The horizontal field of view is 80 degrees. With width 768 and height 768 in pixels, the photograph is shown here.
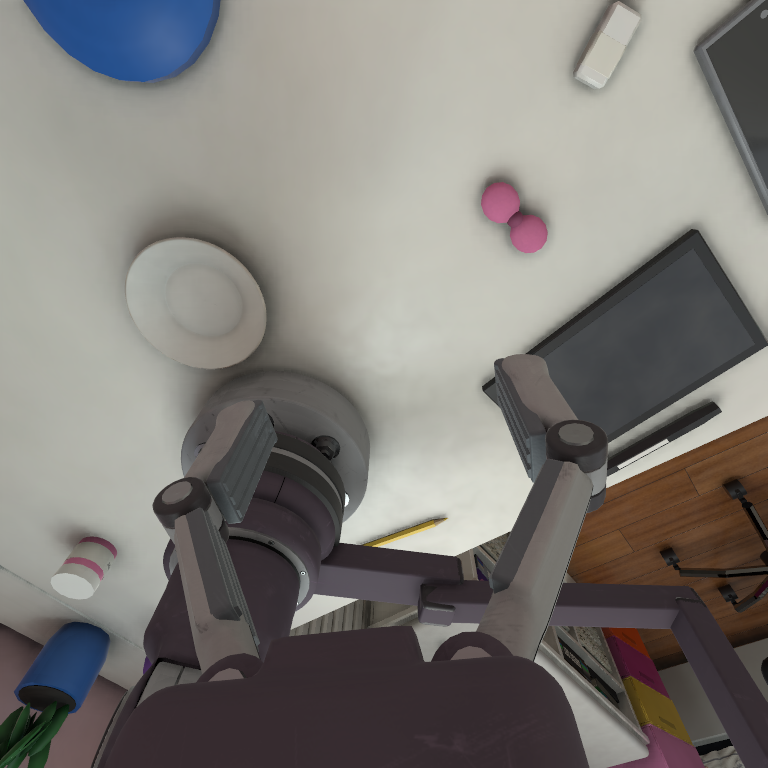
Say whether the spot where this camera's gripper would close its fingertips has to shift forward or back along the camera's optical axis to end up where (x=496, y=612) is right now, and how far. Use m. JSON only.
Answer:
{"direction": "back", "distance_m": 0.060}

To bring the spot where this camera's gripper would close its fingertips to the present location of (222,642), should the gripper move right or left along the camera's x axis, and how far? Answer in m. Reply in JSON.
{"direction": "left", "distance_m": 0.025}

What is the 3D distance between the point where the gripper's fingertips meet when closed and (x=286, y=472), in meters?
0.220

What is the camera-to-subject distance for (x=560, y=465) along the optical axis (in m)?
0.088

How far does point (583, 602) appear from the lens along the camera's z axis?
34.7cm

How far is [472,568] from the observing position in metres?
0.999

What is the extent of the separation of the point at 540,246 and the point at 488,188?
0.058 m

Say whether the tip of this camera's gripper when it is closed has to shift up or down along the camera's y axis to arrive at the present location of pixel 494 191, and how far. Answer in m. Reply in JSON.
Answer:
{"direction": "up", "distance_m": 0.144}

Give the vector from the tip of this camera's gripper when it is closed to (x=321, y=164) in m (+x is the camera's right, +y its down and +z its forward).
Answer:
(-0.043, -0.166, 0.194)

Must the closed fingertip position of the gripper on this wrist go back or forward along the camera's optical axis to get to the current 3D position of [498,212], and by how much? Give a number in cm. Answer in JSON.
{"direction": "forward", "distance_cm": 19.4}

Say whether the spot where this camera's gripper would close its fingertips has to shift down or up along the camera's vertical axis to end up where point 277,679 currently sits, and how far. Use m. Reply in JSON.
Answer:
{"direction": "down", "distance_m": 0.027}

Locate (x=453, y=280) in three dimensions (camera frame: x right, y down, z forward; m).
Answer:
(0.056, -0.083, 0.364)

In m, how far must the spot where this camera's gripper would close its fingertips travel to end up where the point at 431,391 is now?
0.291

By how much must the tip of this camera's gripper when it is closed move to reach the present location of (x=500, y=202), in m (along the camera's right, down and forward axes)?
(0.083, -0.137, 0.190)

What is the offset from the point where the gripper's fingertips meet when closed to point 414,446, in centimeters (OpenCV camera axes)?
(3.2, 5.3, 32.1)

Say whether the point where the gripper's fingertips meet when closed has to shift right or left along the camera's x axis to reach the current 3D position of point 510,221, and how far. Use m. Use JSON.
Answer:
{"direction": "right", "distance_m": 0.093}

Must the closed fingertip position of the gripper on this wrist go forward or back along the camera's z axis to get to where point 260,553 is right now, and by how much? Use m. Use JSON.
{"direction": "forward", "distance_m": 0.166}

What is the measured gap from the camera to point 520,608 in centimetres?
6.8
